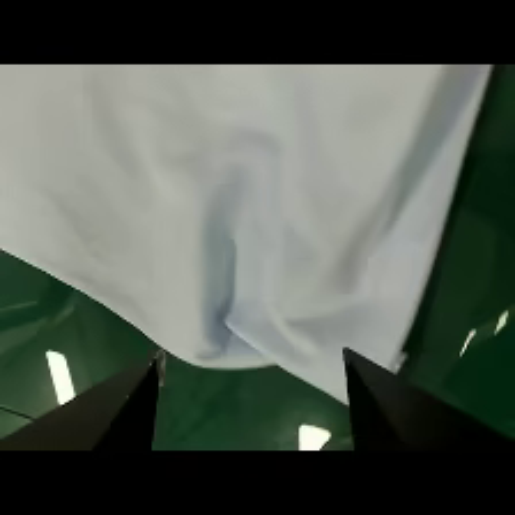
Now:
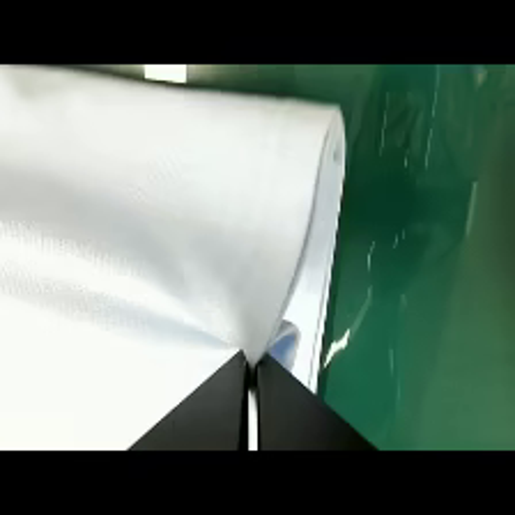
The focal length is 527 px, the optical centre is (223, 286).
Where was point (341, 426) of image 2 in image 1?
on the gripper
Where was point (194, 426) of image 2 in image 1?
on the gripper
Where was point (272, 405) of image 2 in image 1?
on the gripper
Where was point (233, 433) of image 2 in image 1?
on the gripper
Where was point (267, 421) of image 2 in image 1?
on the gripper
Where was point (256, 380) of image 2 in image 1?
on the gripper
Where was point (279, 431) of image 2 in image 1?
on the gripper
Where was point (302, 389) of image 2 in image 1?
on the gripper
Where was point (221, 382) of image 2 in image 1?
on the gripper
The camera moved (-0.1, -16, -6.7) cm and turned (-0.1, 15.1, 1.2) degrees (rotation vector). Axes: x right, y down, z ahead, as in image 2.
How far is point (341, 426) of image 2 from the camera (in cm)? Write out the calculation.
In image 1: it moves with the camera, so can't triangulate
Estimated depth ≈ 11.2 cm
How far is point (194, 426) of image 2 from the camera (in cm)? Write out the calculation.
In image 1: it moves with the camera, so can't triangulate
Estimated depth ≈ 11.2 cm
